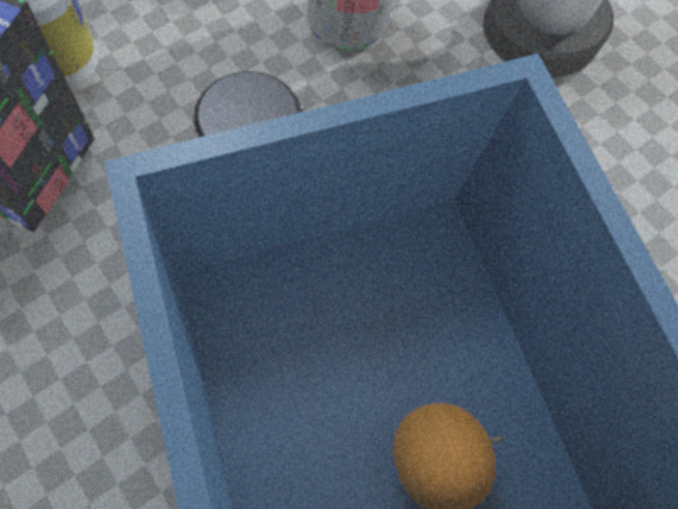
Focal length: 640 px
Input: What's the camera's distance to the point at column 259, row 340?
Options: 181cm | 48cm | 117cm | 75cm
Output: 48cm
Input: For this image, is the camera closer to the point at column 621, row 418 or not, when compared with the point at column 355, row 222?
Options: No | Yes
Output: Yes
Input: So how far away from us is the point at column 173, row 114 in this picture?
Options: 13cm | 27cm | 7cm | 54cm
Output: 54cm
